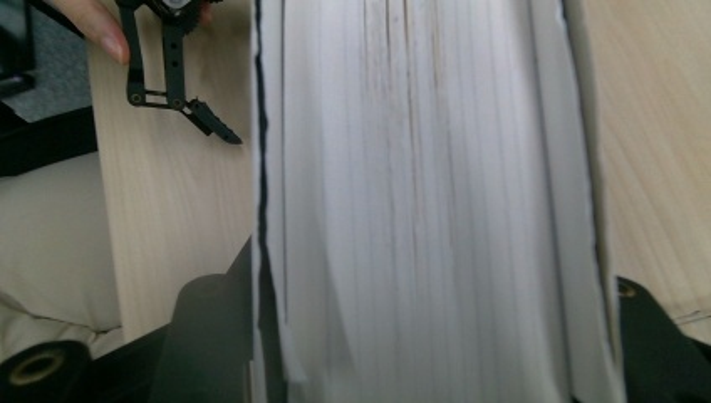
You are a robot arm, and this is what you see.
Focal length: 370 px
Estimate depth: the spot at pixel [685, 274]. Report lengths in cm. That's 23.6 cm.
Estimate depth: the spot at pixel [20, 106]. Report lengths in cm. That's 107.3 cm.
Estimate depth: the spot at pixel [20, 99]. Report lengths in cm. That's 107.6 cm.
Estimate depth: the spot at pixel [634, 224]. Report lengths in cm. That's 24.4 cm.
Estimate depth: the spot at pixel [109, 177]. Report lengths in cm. That's 27.0 cm.
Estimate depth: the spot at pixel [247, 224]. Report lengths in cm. That's 25.9 cm.
